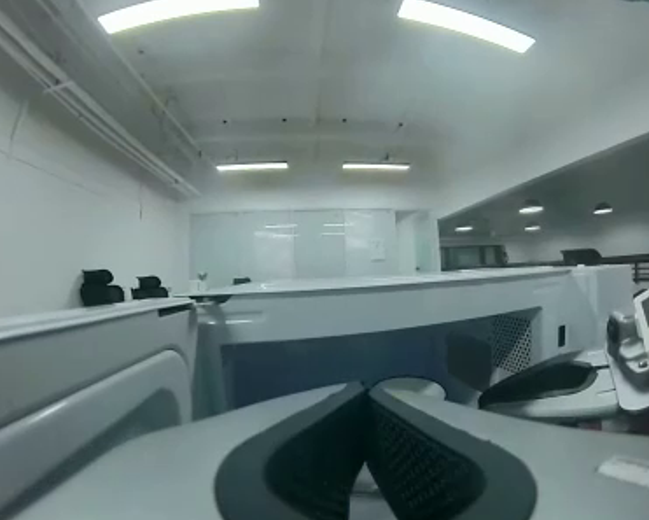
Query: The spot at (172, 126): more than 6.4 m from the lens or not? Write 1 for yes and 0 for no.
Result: 0
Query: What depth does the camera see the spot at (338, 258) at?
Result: About 5.74 m.
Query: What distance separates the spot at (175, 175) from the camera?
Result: About 4.31 m.
